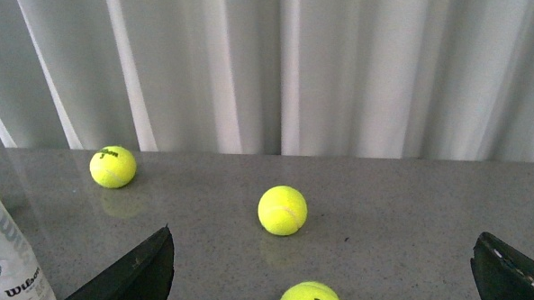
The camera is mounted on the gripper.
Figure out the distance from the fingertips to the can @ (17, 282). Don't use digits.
thirty-three centimetres
